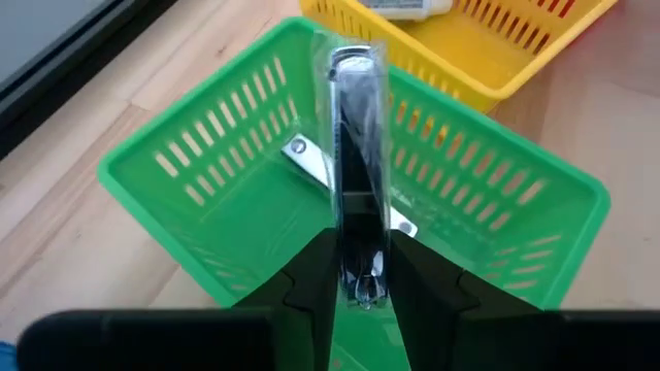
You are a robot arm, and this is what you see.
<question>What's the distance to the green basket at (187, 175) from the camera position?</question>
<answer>15.2 cm</answer>
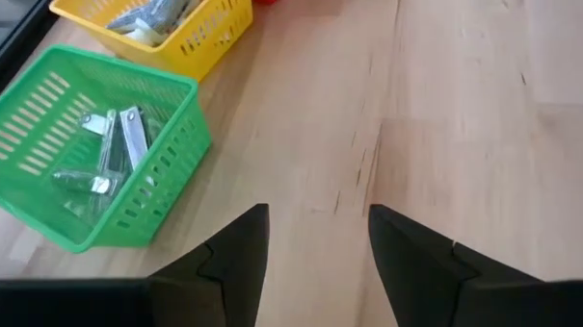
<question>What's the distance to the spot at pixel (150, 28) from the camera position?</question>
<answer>25.7 cm</answer>
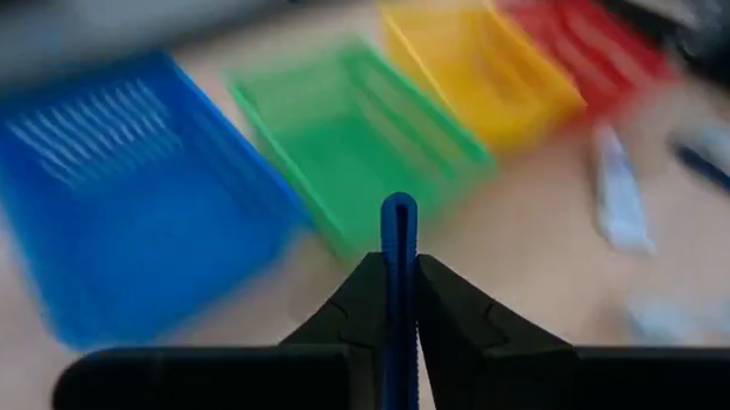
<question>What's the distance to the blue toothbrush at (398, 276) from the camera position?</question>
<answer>9.8 cm</answer>
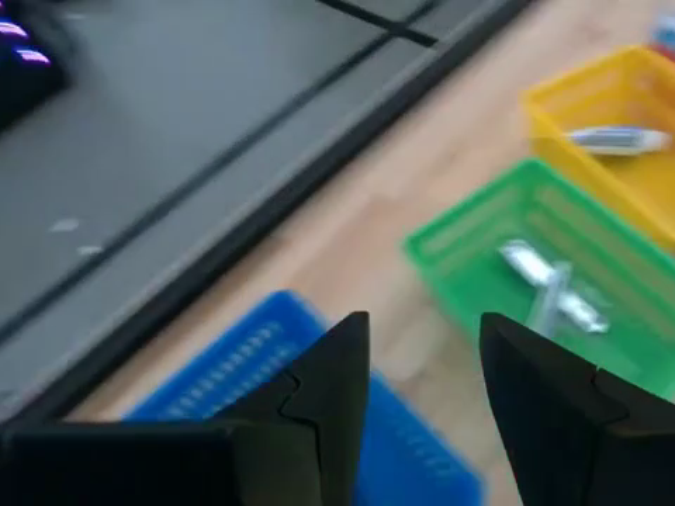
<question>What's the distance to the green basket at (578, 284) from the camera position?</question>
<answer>28.5 cm</answer>
